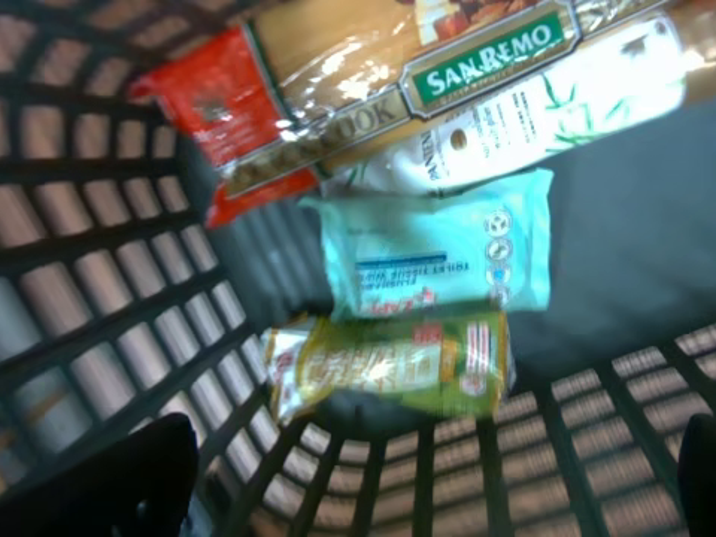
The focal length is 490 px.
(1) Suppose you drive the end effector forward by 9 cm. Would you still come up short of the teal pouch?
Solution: yes
